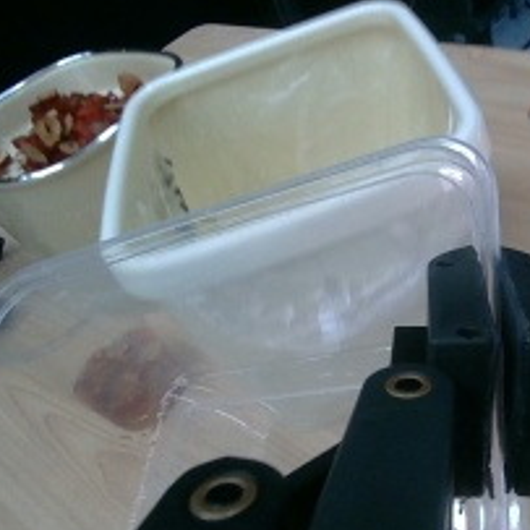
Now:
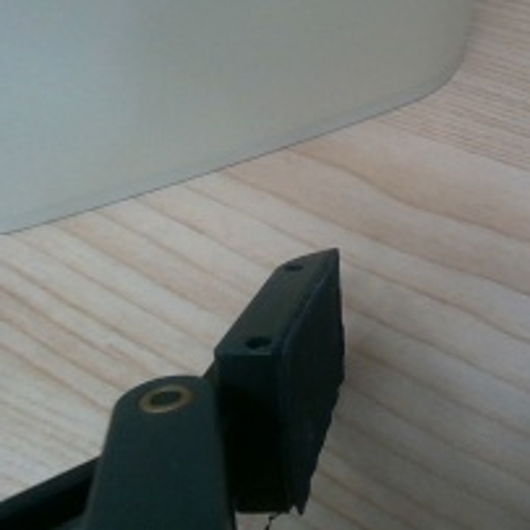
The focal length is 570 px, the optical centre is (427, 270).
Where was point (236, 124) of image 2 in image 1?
hidden
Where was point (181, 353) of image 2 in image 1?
hidden
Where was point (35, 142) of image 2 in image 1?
[328, 401]
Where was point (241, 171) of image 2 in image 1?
hidden
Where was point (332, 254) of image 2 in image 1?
on the gripper
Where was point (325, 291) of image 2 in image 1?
on the gripper
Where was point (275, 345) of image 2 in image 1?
on the gripper
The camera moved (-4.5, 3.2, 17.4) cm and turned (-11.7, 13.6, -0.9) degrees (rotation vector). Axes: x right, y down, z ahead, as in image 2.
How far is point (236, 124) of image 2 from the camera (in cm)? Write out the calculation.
Same point in image 1: hidden, so can't triangulate
Depth by eye ~ 12.6 cm
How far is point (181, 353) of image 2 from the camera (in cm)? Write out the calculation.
Same point in image 1: hidden, so can't triangulate
Depth by eye ~ 11.2 cm
